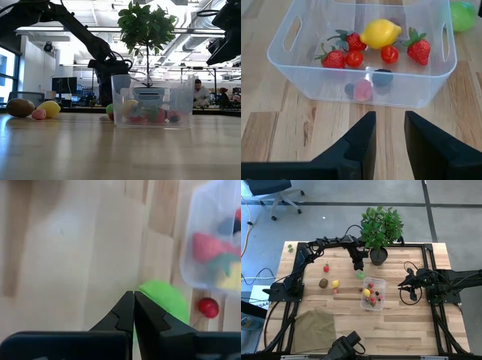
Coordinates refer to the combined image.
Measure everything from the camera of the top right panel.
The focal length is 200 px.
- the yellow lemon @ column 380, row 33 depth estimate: 28 centimetres.
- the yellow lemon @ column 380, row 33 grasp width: 4 centimetres.
